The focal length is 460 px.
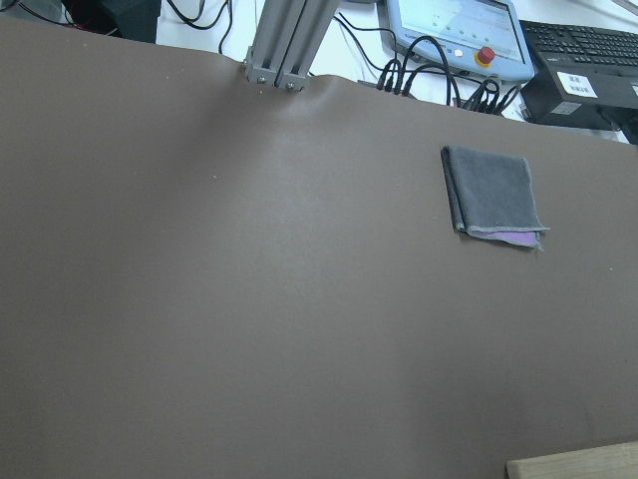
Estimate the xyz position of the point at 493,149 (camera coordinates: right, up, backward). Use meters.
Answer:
(0.234, 0.125, -0.621)

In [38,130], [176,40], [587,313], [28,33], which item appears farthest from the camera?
[176,40]

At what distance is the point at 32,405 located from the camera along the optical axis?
1.072ft

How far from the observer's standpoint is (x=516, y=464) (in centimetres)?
42.5

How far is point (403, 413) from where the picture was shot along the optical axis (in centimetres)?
42.2

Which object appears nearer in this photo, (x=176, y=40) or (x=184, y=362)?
(x=184, y=362)

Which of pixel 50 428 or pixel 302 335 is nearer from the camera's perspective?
pixel 50 428

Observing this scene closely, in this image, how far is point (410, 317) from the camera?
466 mm

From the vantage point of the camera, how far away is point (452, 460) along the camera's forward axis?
42.0cm

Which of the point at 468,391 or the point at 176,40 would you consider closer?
the point at 468,391

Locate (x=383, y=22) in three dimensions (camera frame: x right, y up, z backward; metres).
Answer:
(0.113, 0.391, -0.825)

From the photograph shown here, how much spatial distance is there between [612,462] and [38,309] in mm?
546

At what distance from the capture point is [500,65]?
83.3 cm

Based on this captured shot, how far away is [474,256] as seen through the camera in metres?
0.53

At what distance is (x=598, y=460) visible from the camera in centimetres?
45.5

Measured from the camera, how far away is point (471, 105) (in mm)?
731

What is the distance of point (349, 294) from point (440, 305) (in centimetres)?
10.3

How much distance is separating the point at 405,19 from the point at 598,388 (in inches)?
25.39

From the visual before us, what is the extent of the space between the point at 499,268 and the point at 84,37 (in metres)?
0.51

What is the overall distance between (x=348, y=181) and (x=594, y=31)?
0.90m

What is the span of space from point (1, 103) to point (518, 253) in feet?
1.84

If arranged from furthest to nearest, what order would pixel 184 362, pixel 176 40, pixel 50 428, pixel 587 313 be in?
pixel 176 40
pixel 587 313
pixel 184 362
pixel 50 428

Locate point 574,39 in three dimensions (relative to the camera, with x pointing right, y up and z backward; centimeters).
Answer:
(55.1, 43.7, -99.6)
